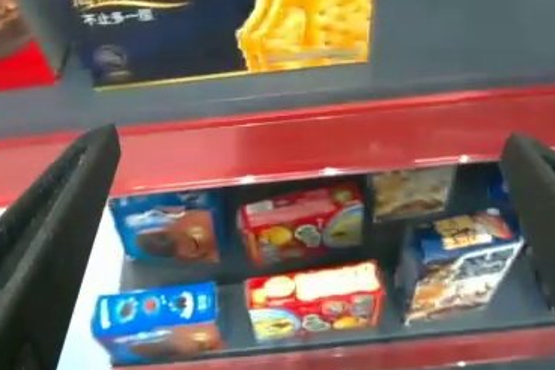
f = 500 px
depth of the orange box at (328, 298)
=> Around 55.4 cm.
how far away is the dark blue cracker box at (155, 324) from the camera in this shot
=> Around 54.3 cm.
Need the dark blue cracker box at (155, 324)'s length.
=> Around 13.8 cm.
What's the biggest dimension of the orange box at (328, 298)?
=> Around 15.1 cm.
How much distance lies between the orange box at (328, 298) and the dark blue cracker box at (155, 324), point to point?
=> Around 19.3 cm.
